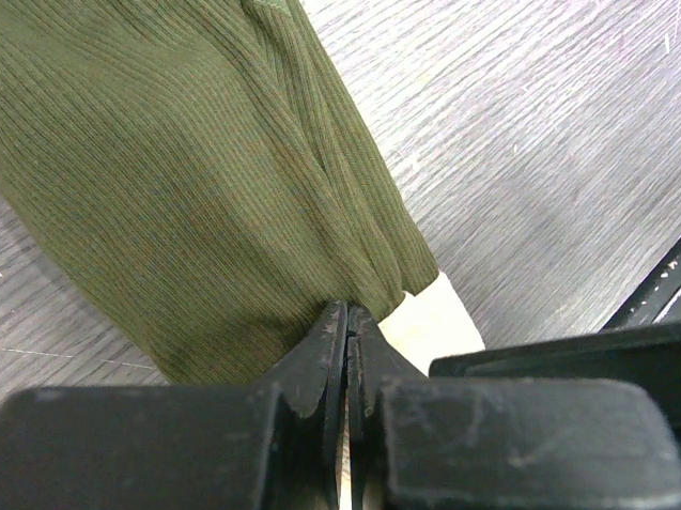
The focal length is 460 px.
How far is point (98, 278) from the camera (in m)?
0.115
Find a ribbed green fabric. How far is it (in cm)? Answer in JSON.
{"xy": [153, 118], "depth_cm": 11.1}
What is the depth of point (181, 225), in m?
0.119
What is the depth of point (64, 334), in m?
0.121
